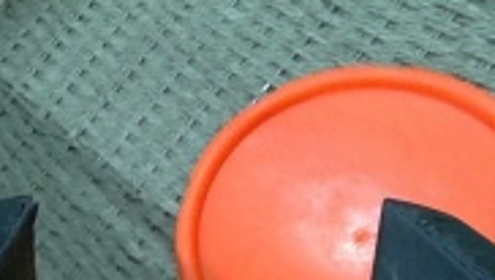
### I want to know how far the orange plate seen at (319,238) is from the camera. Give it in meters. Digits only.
0.245

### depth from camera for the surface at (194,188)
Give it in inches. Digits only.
10.2

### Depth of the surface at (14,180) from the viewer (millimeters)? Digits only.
313

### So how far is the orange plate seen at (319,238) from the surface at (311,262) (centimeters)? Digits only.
1.1

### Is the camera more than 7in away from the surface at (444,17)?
yes

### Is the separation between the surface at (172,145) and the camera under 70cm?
yes

